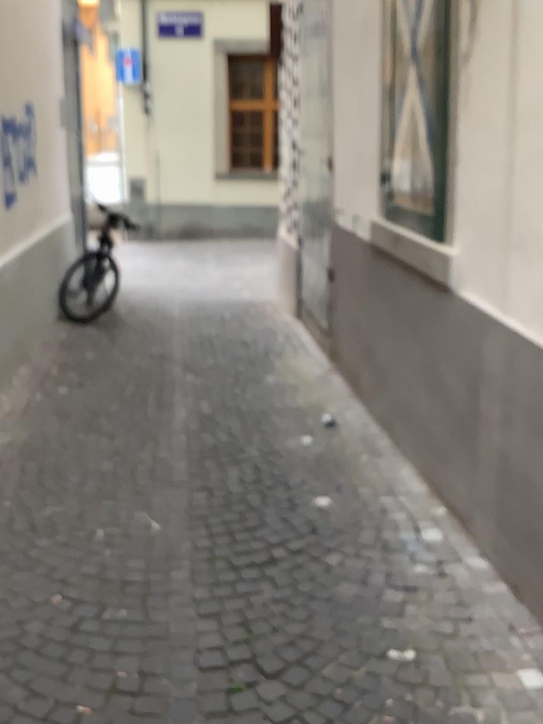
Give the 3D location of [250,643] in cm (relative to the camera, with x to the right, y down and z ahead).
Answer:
(-6, 84, 265)

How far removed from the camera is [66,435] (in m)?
4.40

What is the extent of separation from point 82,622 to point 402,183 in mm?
2449

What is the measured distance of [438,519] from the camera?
345cm

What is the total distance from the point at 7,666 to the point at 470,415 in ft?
5.92

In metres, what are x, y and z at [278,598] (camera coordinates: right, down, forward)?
(0.02, 0.78, 2.90)

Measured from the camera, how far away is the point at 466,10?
3.09 meters

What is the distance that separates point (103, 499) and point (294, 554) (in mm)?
931

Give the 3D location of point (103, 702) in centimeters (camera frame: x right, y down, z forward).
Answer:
(-45, 91, 235)

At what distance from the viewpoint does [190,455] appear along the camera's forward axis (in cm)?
421

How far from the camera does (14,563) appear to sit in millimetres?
3070

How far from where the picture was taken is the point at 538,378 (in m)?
2.65

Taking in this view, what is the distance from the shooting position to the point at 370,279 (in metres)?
4.65

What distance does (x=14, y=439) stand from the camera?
4.27 m

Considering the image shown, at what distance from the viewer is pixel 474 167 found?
314cm

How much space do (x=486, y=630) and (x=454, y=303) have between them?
1303 mm
